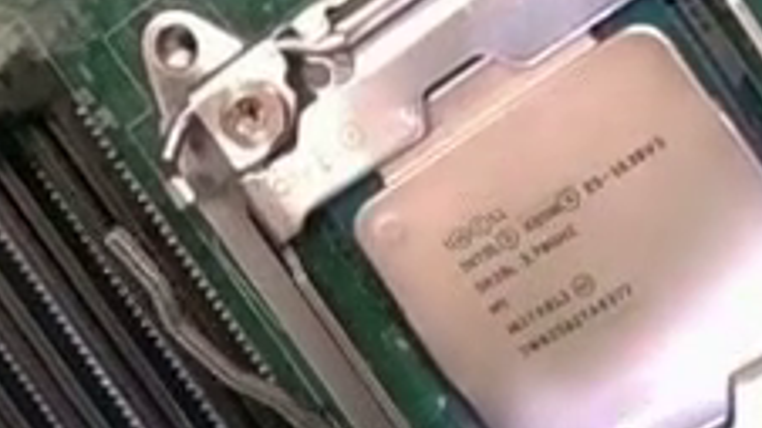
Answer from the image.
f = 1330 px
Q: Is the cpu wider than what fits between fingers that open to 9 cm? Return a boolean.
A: false
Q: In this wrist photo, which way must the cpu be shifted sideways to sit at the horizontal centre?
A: left
